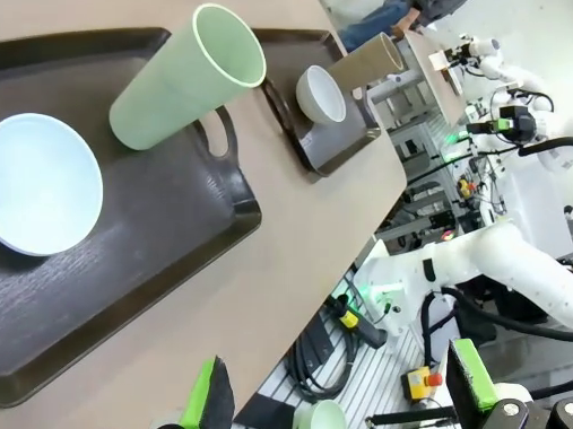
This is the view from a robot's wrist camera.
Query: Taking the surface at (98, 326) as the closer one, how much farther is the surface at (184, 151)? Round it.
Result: 0.19 m.
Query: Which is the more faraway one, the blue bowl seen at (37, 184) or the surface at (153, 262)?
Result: The surface at (153, 262).
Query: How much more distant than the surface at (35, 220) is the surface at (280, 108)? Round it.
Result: 0.44 m.
